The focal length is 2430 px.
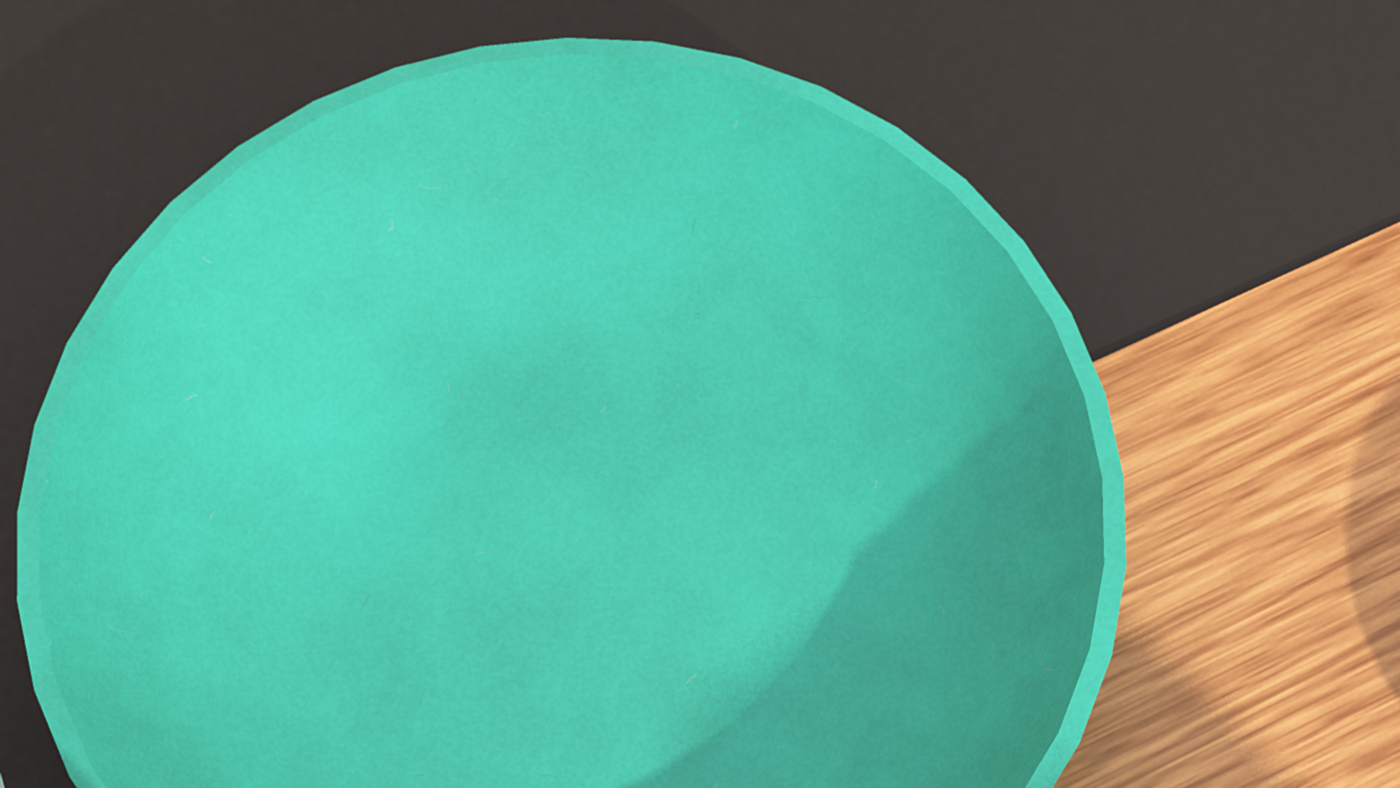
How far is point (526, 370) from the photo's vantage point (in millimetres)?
374

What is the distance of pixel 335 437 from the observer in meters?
0.368

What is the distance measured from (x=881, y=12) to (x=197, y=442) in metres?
0.138

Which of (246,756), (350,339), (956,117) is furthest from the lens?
(956,117)

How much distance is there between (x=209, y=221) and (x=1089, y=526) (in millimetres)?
135

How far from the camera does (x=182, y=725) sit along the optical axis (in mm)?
335

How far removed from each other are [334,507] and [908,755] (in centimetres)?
9.4

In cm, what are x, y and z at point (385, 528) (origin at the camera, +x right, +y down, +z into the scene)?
(-4.7, 2.0, 36.2)

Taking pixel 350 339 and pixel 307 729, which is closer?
pixel 307 729

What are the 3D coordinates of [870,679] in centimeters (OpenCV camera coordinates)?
(2.5, 4.1, 34.9)

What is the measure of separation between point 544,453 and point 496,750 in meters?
0.047

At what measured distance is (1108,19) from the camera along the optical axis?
1.348 ft

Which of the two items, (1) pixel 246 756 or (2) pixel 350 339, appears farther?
(2) pixel 350 339

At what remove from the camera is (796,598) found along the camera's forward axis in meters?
0.357

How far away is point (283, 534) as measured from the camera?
1.181 ft

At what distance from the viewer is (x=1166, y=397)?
1.236 feet

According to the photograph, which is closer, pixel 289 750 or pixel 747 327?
pixel 289 750

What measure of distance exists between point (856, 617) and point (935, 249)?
56mm

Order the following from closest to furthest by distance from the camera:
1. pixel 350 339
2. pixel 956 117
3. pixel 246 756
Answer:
pixel 246 756, pixel 350 339, pixel 956 117

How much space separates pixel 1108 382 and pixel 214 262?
0.138 m

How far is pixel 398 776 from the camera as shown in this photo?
1.131ft

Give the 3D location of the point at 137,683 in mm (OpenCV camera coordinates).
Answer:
(-78, 40, 335)

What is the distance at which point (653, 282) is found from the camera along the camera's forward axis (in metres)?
0.377
